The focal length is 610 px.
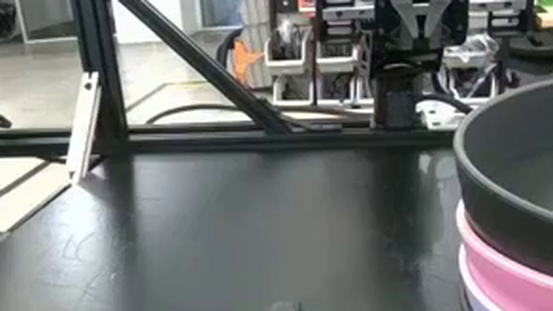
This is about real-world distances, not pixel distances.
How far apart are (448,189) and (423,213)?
6.4 centimetres

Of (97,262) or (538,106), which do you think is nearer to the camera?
(538,106)

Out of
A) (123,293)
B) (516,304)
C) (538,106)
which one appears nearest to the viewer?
(516,304)

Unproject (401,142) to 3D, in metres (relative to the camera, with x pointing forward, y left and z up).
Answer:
(0.727, -0.143, 0.013)

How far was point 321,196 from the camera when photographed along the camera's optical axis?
0.609 m

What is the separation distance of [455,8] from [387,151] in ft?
0.709

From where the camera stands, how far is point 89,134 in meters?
0.723

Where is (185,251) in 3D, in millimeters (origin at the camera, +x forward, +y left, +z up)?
(508, 77, -82)

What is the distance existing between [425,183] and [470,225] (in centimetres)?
43.6

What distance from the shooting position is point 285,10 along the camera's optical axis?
2.334 metres

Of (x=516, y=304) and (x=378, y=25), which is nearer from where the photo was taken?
(x=516, y=304)

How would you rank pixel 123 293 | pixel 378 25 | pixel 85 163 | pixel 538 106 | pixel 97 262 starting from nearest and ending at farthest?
pixel 538 106 → pixel 123 293 → pixel 97 262 → pixel 378 25 → pixel 85 163

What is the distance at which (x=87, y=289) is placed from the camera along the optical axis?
1.496 ft

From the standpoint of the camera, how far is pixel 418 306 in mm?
413

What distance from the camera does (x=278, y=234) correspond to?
1.739ft

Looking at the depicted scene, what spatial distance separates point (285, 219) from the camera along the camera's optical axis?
0.560 metres

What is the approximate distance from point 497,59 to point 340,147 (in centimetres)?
163.9

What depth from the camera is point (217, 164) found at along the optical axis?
71.7 centimetres

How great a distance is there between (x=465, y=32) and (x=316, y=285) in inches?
10.44

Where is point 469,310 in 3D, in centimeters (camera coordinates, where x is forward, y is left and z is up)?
(20.9, -6.5, -5.3)

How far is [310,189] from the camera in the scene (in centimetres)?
62.8

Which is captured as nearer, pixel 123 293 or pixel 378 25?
pixel 123 293

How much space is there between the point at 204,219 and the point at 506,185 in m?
0.372
